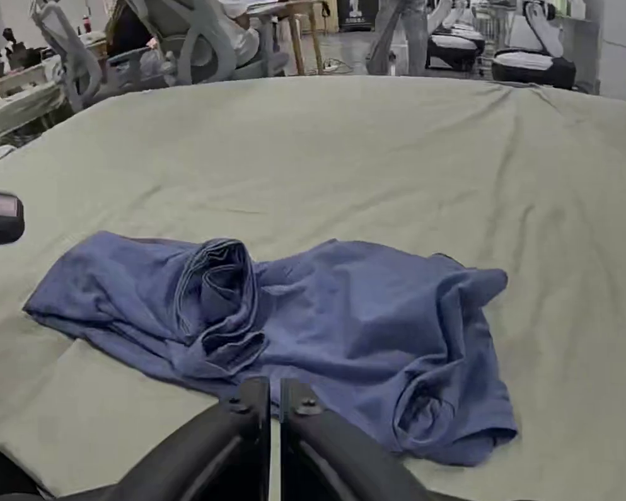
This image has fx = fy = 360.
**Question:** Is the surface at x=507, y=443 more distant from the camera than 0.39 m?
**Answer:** no

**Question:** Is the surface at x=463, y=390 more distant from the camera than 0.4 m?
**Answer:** no

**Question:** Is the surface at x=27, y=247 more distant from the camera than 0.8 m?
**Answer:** no

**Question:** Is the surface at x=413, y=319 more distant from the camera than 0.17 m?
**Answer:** yes

